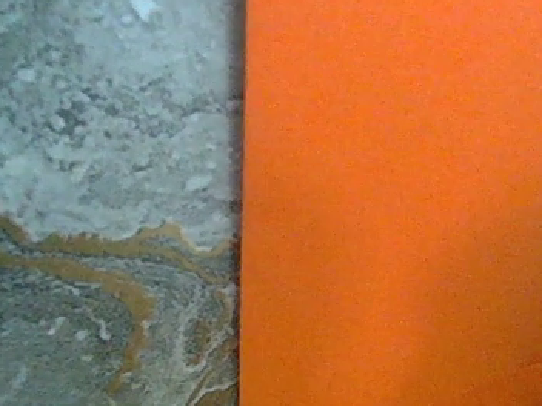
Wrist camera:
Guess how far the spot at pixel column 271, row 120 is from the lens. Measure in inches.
2.8

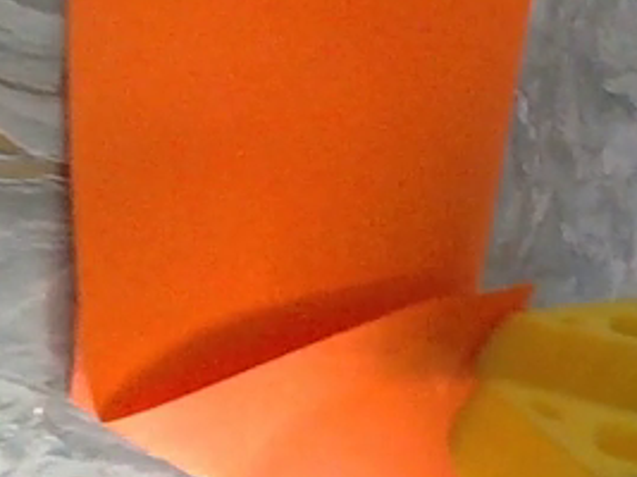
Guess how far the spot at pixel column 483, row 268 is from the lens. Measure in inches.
8.3

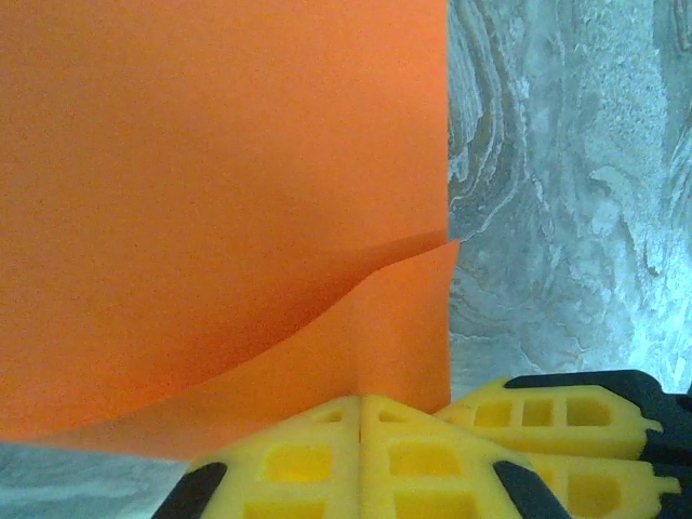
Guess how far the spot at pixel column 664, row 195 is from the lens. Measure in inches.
8.1

